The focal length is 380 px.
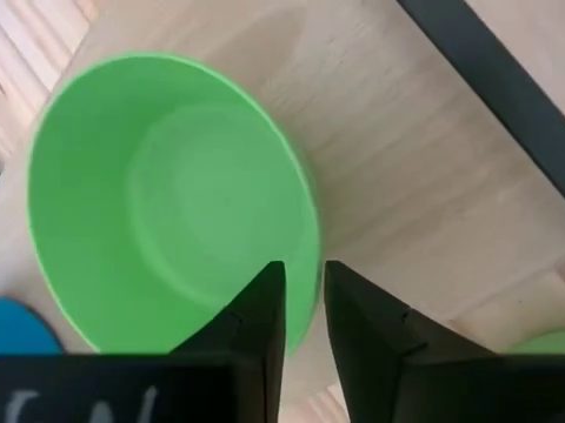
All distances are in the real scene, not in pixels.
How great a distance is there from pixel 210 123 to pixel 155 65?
0.118 ft

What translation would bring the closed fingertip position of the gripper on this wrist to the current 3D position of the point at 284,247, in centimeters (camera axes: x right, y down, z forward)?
(-0.7, -0.6, 4.2)

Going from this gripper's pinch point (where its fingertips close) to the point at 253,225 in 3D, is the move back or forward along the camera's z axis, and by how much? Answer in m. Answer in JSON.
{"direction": "forward", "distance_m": 0.045}

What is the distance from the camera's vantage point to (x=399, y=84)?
0.438ft

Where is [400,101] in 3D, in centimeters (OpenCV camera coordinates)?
(4.1, -3.9, 13.5)

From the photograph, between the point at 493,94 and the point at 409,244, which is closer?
the point at 493,94

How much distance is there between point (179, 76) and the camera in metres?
0.13

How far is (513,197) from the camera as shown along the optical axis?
129mm

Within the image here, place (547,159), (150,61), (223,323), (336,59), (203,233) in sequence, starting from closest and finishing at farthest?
(223,323) < (547,159) < (150,61) < (336,59) < (203,233)

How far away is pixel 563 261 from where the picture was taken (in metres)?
0.13

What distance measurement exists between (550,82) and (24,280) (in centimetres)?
34.8

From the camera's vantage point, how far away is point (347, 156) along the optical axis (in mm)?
145

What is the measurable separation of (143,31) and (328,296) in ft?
0.46

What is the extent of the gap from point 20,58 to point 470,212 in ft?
1.46

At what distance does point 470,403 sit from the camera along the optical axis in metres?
0.04

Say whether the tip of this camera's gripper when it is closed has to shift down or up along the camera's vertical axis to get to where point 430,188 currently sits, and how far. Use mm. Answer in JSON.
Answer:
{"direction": "up", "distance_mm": 28}

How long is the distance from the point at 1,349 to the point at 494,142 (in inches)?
9.87

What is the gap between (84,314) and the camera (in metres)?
0.15

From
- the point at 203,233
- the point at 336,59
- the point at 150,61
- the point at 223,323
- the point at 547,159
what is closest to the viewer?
the point at 223,323

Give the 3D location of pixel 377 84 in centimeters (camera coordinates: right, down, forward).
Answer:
(3.3, -4.5, 13.6)

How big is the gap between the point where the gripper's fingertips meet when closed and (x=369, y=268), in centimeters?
5.0

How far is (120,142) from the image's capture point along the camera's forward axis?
154mm

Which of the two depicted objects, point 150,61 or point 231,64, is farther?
point 231,64

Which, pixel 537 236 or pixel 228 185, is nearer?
pixel 537 236

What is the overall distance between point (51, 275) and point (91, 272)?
0.049 ft

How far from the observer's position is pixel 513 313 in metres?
0.28

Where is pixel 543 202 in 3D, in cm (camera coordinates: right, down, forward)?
(8.6, -0.3, 12.7)
